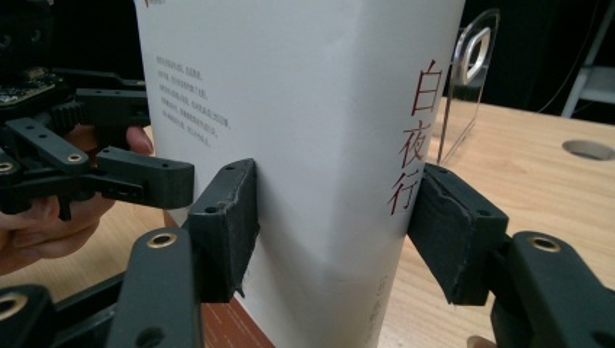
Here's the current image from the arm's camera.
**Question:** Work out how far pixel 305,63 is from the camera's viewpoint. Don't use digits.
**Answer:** seven centimetres

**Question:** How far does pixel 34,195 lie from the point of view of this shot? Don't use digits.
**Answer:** thirteen centimetres

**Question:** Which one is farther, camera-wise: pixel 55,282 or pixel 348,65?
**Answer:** pixel 55,282

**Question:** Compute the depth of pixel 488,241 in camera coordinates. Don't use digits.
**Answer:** seven centimetres

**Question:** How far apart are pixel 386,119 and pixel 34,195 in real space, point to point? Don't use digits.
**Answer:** fourteen centimetres

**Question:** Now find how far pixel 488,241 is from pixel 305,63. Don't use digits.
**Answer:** six centimetres

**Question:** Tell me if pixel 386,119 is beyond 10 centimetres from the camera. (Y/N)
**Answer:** N

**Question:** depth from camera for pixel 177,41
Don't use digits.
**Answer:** twelve centimetres

